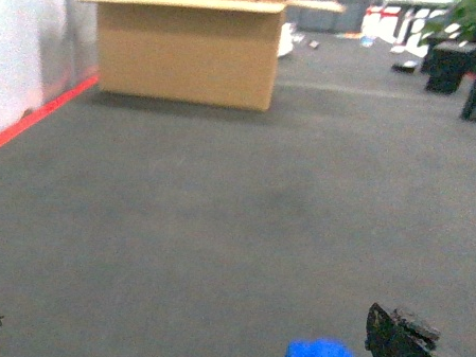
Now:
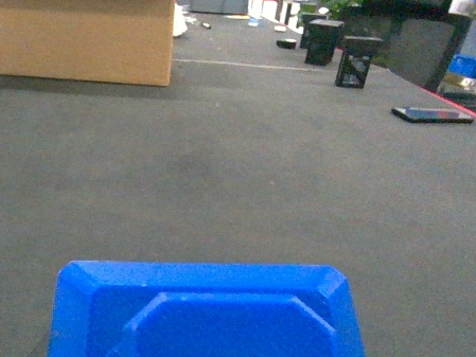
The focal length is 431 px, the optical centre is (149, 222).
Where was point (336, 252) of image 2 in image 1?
[447, 323]
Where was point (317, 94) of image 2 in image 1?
[437, 128]
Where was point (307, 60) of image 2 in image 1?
[428, 88]
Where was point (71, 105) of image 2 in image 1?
[166, 126]
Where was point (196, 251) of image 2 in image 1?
[281, 301]
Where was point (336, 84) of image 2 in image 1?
[462, 117]
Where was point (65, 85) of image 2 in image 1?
[162, 105]
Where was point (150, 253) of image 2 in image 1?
[230, 297]
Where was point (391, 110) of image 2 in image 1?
out of view
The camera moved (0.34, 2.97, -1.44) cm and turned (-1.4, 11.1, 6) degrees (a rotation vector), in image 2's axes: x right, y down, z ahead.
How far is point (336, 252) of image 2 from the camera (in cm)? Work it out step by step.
In image 1: (447, 323)
Lens distortion: small
With the camera's turn undone = (447, 323) rotated by (1.4, -11.1, -6) degrees = (343, 278)
Parallax in y = 278 - 252 = 26 px
Pixels from centre = 278 - 222 = 56 px
Depth = (focal length * move down - pixels from centre * move ahead) / parallax = (431 * 2.97 - 56 * (-1.44)) / 26 = (1280.07 - (-80.64)) / 26 = 1360.71 / 26 = 52.3 cm
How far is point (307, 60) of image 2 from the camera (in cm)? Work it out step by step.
In image 1: (428, 88)
Lens distortion: small
With the camera's turn undone = (428, 88) rotated by (1.4, -11.1, -6) degrees = (309, 68)
Parallax in y = 68 - 60 = 8 px, too small to triangulate
Depth: about 153.4 cm
